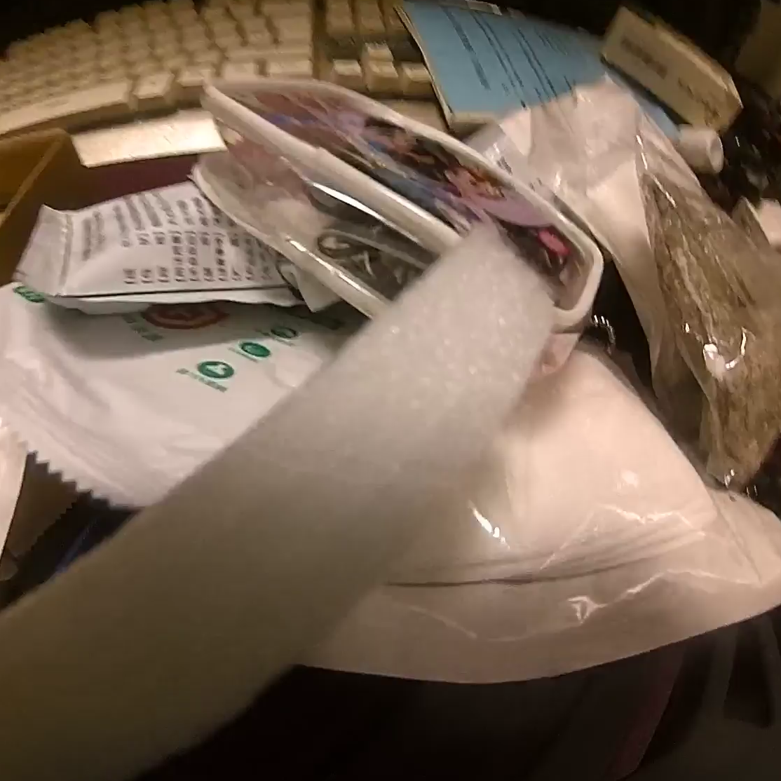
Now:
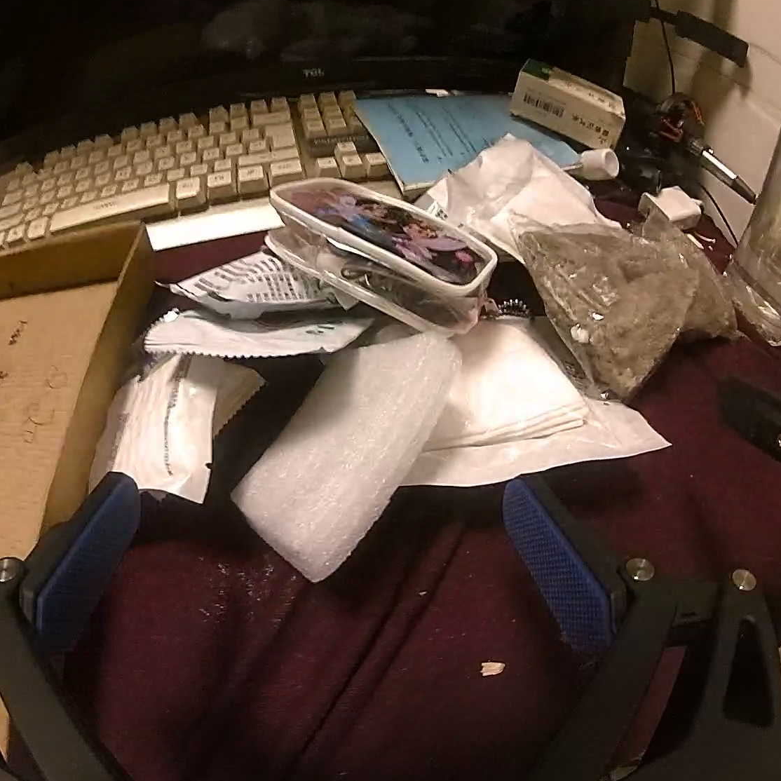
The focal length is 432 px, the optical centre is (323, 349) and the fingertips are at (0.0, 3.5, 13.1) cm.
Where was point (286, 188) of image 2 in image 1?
[248, 87]
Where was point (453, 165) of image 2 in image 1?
[525, 99]
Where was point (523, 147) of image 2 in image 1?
[626, 99]
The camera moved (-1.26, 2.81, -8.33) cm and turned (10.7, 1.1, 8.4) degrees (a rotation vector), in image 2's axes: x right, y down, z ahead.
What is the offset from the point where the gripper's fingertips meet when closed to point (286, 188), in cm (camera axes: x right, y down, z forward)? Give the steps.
Same point in image 1: (248, 87)
Lens distortion: too large to triangulate
Estimated depth ≈ 17.7 cm
Right of the camera ≈ -1.6 cm
Down from the camera ≈ -6.9 cm
From the fingertips = (right, down, depth) − fingertips = (-1.6, -6.9, 17.7) − (0.0, 3.5, 13.1) = (-1.6, -10.4, 4.6) cm
Would the fingertips close on that exact spot? no
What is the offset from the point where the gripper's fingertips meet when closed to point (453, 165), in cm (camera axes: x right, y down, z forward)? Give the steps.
Same point in image 1: (525, 99)
Lens distortion: too large to triangulate
Estimated depth ≈ 28.8 cm
Right of the camera ≈ 9.5 cm
Down from the camera ≈ -13.6 cm
From the fingertips = (right, down, depth) − fingertips = (9.5, -13.6, 28.8) − (0.0, 3.5, 13.1) = (9.5, -17.1, 15.7) cm
Would the fingertips close on that exact spot? no
